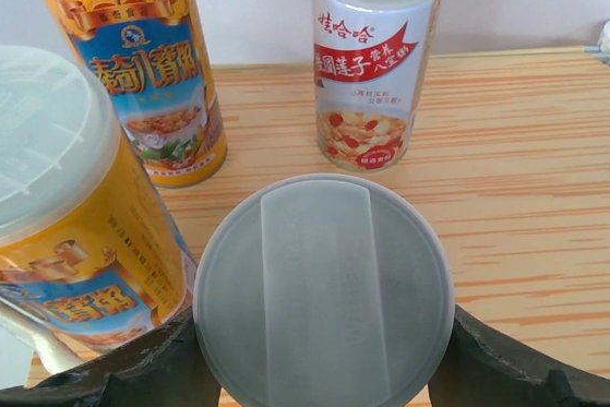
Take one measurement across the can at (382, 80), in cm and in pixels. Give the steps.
Actual span ≈ 5.9 cm
Opposite edges: (315, 80), (422, 80)
Apparent span = 422 - 315 = 107 px
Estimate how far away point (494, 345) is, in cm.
9.4
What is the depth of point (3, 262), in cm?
11.1
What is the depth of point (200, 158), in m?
0.264
